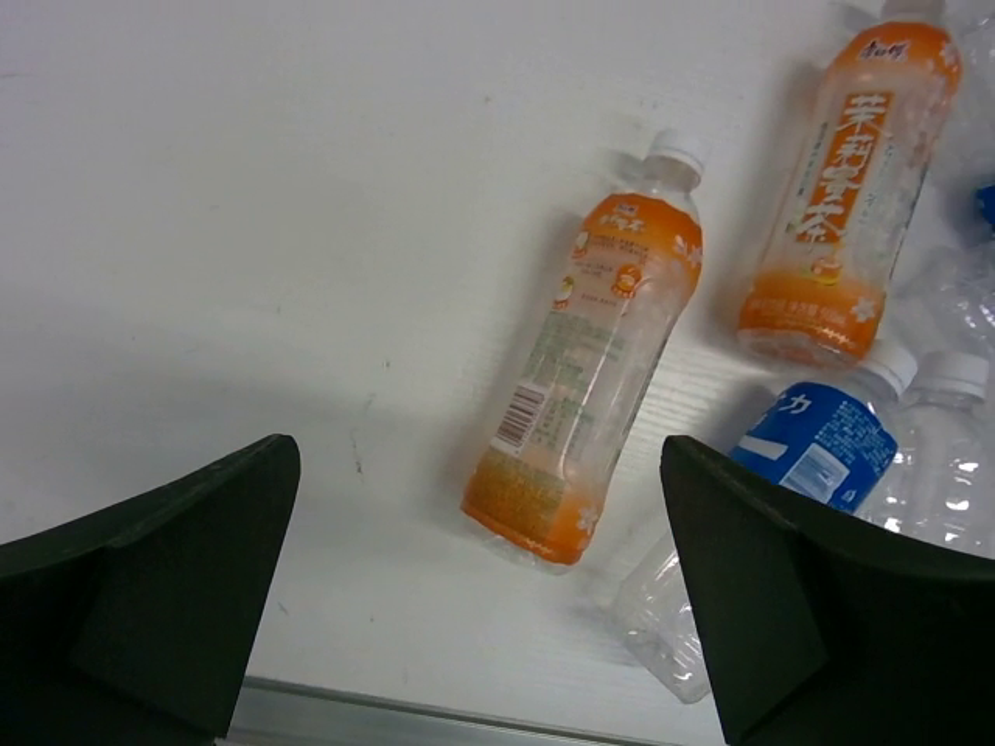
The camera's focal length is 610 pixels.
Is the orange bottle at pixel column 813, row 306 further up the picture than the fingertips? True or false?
true

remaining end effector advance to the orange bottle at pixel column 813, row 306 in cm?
~12.8 cm

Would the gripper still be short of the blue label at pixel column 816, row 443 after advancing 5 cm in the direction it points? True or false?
true

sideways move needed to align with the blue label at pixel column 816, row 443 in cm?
15.5 cm to the right

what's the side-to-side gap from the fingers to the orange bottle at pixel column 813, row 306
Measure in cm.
15.5 cm to the right

